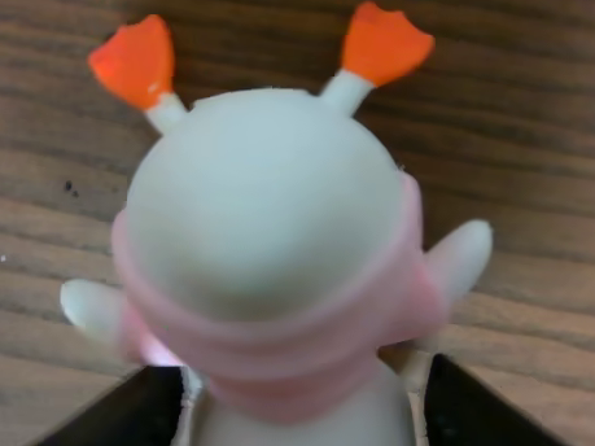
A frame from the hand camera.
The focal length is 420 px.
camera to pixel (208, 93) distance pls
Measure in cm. 9.1 centimetres
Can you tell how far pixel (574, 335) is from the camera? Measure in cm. 11.8 centimetres
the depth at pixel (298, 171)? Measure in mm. 67 millimetres
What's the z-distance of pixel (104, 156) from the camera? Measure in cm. 9.6 centimetres
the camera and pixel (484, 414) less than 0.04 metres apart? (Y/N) N
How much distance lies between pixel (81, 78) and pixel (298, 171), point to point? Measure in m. 0.056 metres
